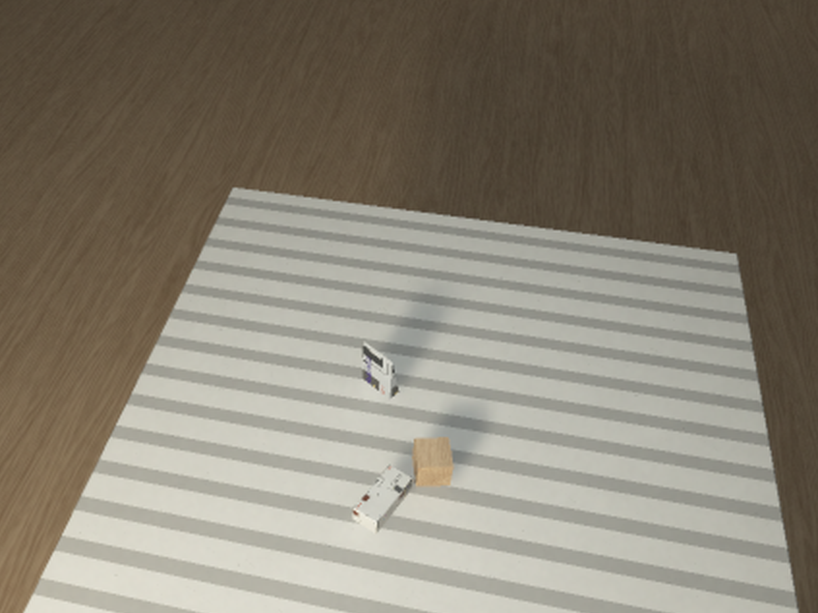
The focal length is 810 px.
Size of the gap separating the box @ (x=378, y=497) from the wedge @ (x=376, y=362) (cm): 10 centimeters
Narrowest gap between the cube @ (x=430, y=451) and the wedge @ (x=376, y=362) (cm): 8 centimeters
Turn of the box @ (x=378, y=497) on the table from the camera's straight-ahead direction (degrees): 30°
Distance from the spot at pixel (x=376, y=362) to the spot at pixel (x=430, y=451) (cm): 13 centimeters
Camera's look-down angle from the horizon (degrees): 46°
